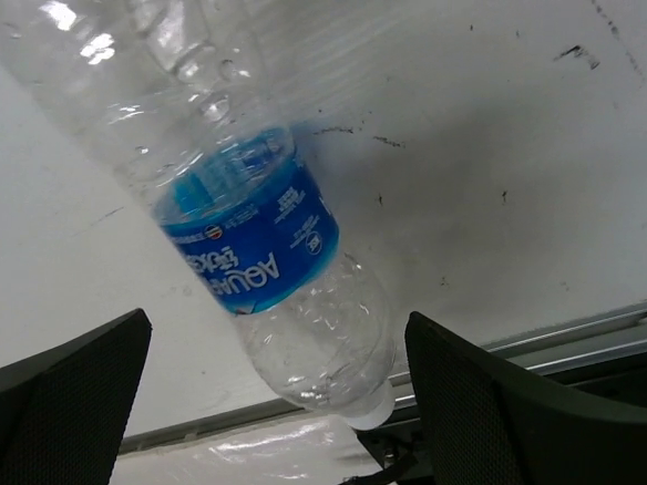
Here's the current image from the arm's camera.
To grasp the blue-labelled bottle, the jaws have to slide left.
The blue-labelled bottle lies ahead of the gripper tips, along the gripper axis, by 0.081 m.
